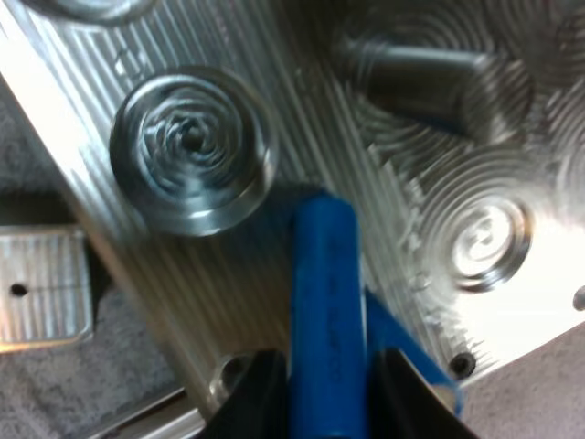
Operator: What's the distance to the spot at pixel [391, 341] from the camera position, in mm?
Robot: Roughly 138 mm.
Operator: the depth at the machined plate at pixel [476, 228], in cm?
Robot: 16.9 cm from the camera.
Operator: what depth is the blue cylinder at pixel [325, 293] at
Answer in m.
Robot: Maybe 0.113 m.
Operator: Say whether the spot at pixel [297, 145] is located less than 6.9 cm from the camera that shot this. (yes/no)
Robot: No
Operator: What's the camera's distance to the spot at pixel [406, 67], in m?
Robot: 0.128 m, roughly.
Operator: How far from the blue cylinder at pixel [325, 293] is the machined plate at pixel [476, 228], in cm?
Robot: 7.5 cm
